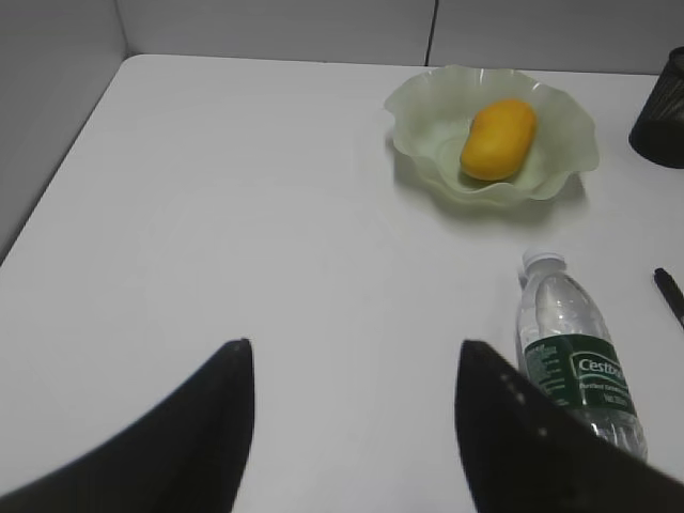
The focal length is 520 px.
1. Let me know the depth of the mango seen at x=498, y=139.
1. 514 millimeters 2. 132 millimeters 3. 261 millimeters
1. 514 millimeters
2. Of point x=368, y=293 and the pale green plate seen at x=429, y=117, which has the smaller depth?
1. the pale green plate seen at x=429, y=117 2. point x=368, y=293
2. point x=368, y=293
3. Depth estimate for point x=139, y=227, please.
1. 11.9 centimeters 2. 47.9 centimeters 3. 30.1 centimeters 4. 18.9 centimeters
2. 47.9 centimeters
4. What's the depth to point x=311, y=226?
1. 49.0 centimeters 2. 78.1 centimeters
1. 49.0 centimeters
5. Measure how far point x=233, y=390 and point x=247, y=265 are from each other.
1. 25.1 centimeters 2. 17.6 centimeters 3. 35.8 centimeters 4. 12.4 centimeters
3. 35.8 centimeters
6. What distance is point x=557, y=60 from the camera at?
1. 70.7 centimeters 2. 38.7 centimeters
1. 70.7 centimeters
